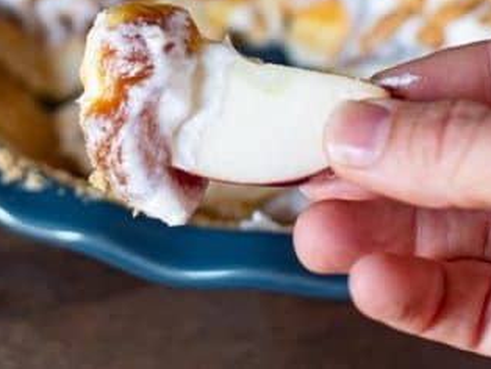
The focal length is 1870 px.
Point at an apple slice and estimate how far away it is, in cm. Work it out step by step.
Pixel: (196, 113)
Endpoints: (83, 94), (383, 94)
Span in pixels = 383 - 83 = 300 px
Physical span ≈ 6.2 cm
Depth = focal length * physical span / span in pixels = 1870 * 6.2 / 300 = 38.6 cm
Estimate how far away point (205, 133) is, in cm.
38.8
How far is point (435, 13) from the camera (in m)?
0.517
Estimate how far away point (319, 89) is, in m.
0.385
